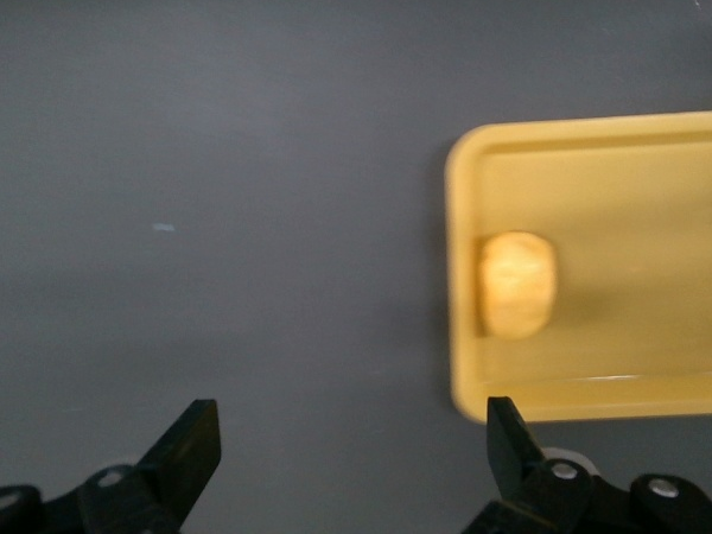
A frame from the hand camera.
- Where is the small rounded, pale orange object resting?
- in the yellow tray
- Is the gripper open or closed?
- open
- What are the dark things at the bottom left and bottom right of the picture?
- the gripper's black fingers
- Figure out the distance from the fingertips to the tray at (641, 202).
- 34.1 centimetres
